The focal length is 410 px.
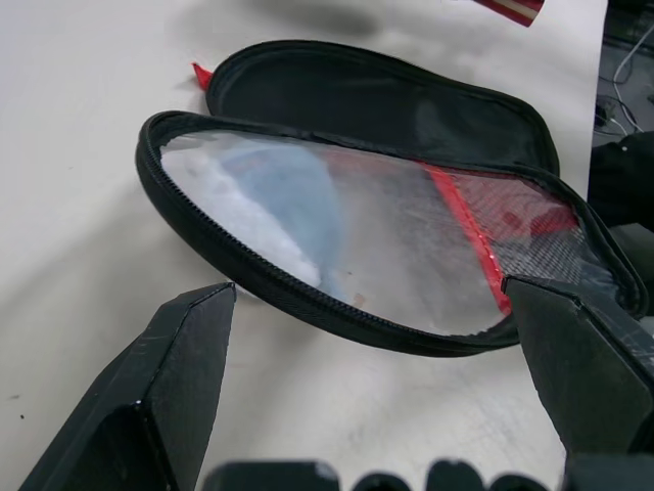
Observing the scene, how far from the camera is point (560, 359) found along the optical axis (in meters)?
0.079

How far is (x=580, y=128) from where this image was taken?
1.171 feet

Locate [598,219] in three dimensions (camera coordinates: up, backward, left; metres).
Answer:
(0.017, -0.242, -0.164)

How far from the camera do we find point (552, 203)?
24.9 cm

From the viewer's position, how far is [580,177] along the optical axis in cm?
31.7

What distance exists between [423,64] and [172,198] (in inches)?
13.35

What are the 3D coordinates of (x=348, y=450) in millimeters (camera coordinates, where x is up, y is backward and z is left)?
(-90, -177, -10)

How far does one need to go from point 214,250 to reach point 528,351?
0.078 meters

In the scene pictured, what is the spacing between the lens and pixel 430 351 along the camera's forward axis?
10.5 cm

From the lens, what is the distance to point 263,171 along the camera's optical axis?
0.581 feet

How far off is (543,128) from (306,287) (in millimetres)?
315

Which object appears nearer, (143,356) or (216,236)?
(143,356)

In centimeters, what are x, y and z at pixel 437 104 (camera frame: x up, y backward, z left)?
(11.9, -33.5, -9.2)

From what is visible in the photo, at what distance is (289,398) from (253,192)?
0.094 metres

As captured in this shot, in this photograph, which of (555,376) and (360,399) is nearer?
(555,376)

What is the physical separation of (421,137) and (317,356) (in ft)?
0.634

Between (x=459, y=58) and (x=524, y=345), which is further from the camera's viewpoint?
(x=459, y=58)

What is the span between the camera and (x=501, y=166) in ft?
0.856

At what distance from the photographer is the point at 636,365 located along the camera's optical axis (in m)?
0.062

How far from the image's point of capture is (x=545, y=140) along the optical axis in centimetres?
32.1

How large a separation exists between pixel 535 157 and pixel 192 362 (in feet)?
1.044

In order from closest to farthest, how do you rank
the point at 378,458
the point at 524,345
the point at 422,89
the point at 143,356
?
the point at 143,356 < the point at 524,345 < the point at 378,458 < the point at 422,89

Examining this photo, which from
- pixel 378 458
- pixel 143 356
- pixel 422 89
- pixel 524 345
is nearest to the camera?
pixel 143 356
